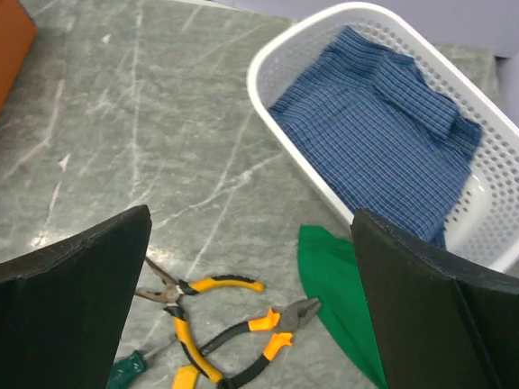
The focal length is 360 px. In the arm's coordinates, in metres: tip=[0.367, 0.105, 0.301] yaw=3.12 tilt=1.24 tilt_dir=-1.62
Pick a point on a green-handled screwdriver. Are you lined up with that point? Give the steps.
Green-handled screwdriver: at (126, 368)
Where the gripper would land, going straight down: (244, 274)
Gap right in the picture ≈ -0.117 m
Gap up in the picture ≈ -0.097 m
Picture right, in the arm's axes = (cos(yaw), sin(yaw)) = (cos(3.12), sin(3.12)) = (-1.000, 0.022)
Picture up, in the arm's axes = (-sin(yaw), cos(yaw)) = (-0.022, -1.000)
Move = gap right × picture right + gap up × picture up = -0.117 × (-1.000, 0.022) + (-0.097) × (-0.022, -1.000) = (0.119, 0.094) m
New position = tip + move = (0.367, 0.105) + (0.119, 0.094) = (0.486, 0.199) m
Distance to move = √(0.119² + 0.094²) = 0.152 m
Lined up (within 0.02 m)? 0.152 ≥ 0.02, so no
